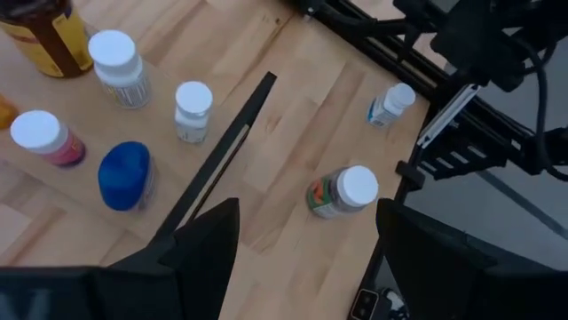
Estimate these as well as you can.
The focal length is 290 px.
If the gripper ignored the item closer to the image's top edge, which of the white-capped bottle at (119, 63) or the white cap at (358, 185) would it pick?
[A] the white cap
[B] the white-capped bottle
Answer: [A]
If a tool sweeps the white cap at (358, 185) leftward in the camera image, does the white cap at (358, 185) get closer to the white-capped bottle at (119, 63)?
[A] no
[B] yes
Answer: [B]
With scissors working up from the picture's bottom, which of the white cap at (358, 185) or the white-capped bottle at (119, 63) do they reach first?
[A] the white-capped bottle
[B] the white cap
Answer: [B]
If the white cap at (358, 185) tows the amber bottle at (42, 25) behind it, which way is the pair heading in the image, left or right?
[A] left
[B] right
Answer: [B]
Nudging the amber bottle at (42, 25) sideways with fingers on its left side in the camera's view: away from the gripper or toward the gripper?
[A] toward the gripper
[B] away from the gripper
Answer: [A]
